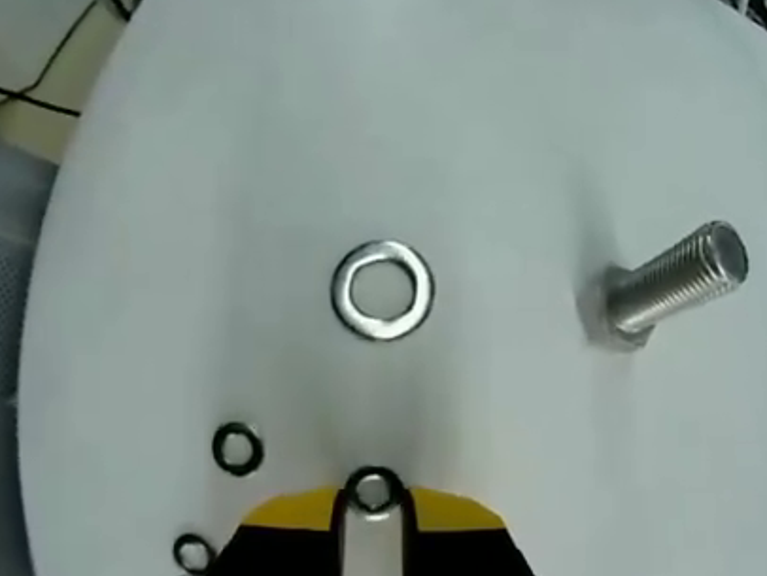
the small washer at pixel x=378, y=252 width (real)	34 millimeters
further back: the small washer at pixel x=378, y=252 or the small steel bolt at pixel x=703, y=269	the small washer
